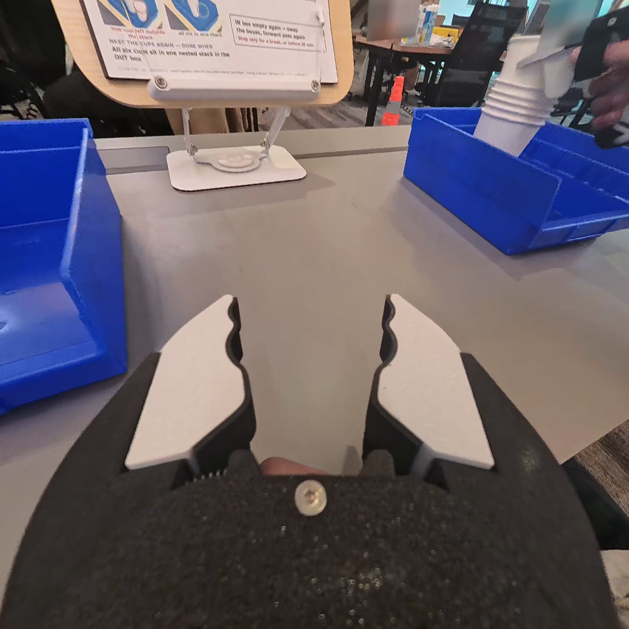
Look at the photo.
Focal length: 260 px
What depth would a depth sensor at the camera report for the surface at [577, 484] in centimetres? Reply in plain English.
That's 31.8 centimetres.
What is the distance between the camera and the surface at [236, 263] in centimetres? Reply in plain English.
The camera is 30.6 centimetres from the surface at [236, 263].
The surface at [105, 203] is it farther from camera than the surface at [228, 237]? (yes/no)
No.
So which is further, the surface at [42, 206] or the surface at [301, 373]? Reply in plain English.
I'd go with the surface at [42, 206].
At what distance from the camera does the surface at [496, 429] appear in centimetres? Reply in plain English.
That's 6.5 centimetres.
